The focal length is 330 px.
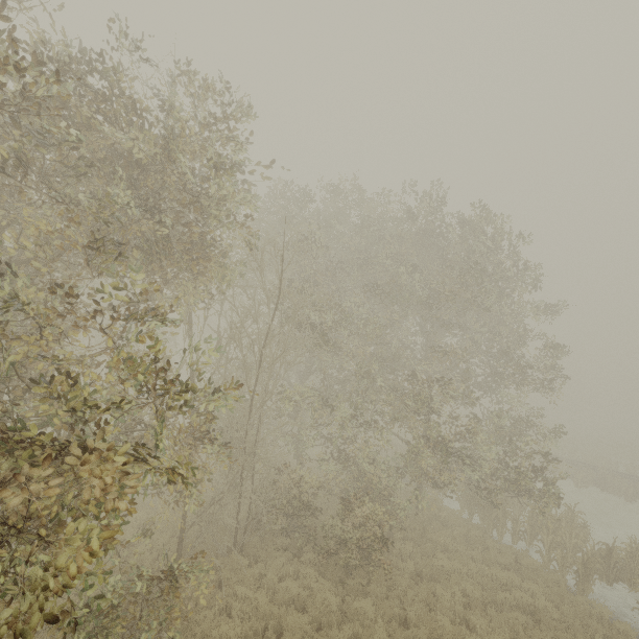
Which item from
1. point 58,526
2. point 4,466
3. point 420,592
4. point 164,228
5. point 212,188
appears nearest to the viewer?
point 4,466

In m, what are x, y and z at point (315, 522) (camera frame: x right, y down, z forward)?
(-0.14, 8.36, 13.88)

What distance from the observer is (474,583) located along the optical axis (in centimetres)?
1132

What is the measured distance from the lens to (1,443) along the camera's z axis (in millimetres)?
3321

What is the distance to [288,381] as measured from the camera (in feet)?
59.3

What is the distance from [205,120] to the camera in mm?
6336

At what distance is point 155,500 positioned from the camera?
580 inches

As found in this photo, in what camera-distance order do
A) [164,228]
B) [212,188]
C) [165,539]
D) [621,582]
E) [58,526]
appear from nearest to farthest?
[58,526] → [164,228] → [212,188] → [165,539] → [621,582]

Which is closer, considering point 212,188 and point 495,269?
point 212,188

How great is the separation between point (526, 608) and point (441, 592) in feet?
8.62

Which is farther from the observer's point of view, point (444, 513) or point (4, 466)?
point (444, 513)

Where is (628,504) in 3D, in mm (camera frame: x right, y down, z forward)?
(21393, 12815, 23285)

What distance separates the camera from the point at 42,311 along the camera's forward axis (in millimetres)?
5352

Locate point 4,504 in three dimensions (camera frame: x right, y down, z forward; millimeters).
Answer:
(-3372, 1981, 3603)

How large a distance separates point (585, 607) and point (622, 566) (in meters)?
3.90

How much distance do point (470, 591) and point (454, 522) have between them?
5.20m

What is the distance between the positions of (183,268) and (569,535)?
17.7m

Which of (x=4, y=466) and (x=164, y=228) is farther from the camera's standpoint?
(x=164, y=228)

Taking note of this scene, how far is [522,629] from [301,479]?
7344 mm

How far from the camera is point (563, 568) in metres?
12.3

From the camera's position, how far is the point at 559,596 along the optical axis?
10842 millimetres

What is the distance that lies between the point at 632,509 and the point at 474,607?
22.0 meters

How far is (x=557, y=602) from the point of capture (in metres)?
10.7
